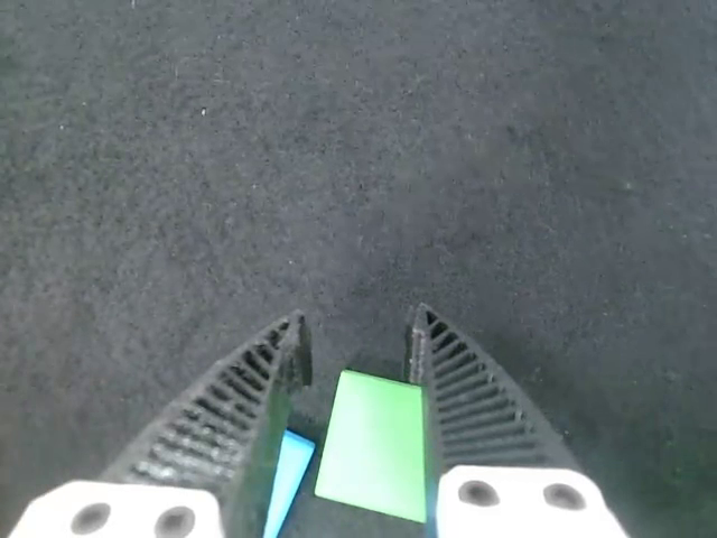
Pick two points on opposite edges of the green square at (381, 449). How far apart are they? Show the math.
Physical size: about 3.5 cm
Edges: (368, 509), (397, 383)
Apparent size = sqrt((397 - 368)^2 + (509 - 383)^2) = 129 px
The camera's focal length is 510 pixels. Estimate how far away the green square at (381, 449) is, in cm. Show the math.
Distance = focal length * physical size / apparent size = 510 * 3.5 / 129 = 13.8 cm
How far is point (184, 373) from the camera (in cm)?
15.9
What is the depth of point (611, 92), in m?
0.16
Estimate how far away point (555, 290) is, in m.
0.15
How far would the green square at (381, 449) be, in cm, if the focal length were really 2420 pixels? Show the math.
Distance = focal length * physical size / apparent size = 2420 * 3.5 / 129 = 65.7 cm
